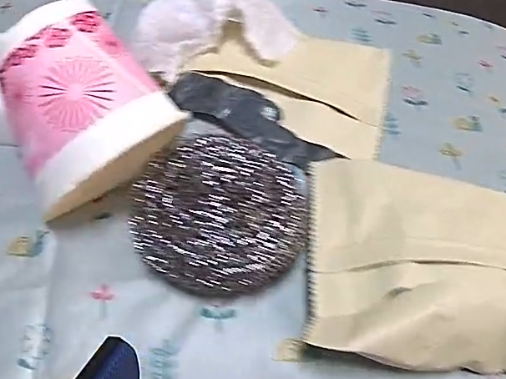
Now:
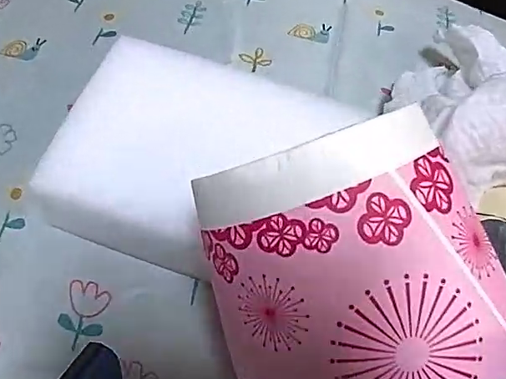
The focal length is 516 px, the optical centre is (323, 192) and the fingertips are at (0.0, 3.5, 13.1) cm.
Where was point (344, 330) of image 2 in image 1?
[41, 88]
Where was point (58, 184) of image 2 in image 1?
out of view
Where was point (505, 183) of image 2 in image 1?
[196, 52]
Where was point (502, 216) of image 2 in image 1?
[193, 69]
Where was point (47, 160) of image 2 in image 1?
out of view
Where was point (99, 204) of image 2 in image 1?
out of view
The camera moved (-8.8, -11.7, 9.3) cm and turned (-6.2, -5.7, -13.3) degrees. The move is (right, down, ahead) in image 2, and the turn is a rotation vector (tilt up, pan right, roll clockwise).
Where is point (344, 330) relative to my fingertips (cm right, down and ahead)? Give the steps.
Same point in image 1: (41, 88)
Lens distortion: too large to triangulate
Depth ~ 10.3 cm
Right of the camera = (x - centre x) * depth / focal length = (344 - 323) * 10.3 / 516 = 0.4 cm
Down from the camera = (y - centre y) * depth / focal length = (330 - 192) * 10.3 / 516 = 2.8 cm
From the fingertips = (right, down, depth) - fingertips = (0.4, 2.8, 10.3) - (0.0, 3.5, 13.1) = (0.4, -0.7, -2.8) cm
Between the fingers? maybe
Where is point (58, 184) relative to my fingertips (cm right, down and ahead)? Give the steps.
Same point in image 1: out of view, so can't triangulate
Depth ~ 14.1 cm
Right of the camera ~ -8.0 cm
Down from the camera ~ -0.2 cm
From the fingertips = (right, down, depth) - fingertips = (-8.0, -0.2, 14.1) - (0.0, 3.5, 13.1) = (-8.0, -3.7, 1.0) cm
Between the fingers? no
